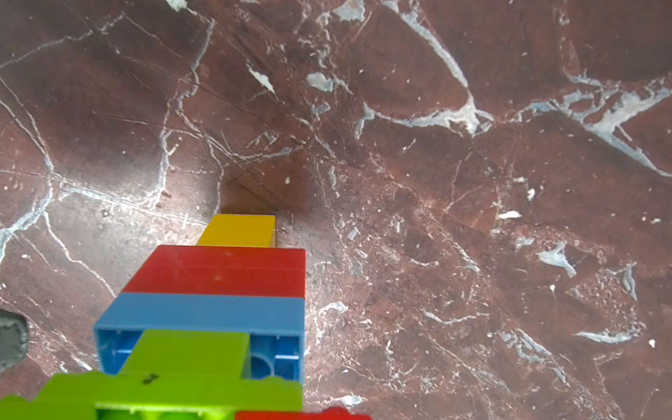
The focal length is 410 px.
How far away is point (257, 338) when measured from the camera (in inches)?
4.88

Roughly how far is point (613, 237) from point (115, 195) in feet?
0.876

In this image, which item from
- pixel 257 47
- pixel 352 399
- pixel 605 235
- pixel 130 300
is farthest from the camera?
pixel 352 399

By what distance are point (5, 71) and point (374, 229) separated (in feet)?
0.640

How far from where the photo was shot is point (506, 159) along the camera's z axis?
0.709 feet

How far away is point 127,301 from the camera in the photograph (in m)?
0.128

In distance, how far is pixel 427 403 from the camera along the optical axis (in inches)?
10.24

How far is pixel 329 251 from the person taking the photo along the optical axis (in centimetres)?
22.3

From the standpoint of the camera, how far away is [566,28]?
0.655 ft

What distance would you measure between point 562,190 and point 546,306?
0.065m

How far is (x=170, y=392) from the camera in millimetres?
95

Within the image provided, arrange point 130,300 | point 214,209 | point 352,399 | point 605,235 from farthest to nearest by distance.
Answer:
1. point 352,399
2. point 605,235
3. point 214,209
4. point 130,300

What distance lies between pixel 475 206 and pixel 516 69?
6.4 centimetres

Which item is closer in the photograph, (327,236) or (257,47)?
(257,47)

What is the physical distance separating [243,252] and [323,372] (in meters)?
0.117

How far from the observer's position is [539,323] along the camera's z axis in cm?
24.8

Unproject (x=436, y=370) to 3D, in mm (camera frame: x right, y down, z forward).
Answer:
(60, 92, 253)

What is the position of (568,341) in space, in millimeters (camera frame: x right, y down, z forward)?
(137, 73, 254)

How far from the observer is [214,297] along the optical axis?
13.3cm

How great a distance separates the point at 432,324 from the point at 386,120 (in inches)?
4.52

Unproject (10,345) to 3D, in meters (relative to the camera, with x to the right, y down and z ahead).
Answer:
(-0.101, 0.039, 0.116)

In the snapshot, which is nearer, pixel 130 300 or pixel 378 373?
pixel 130 300
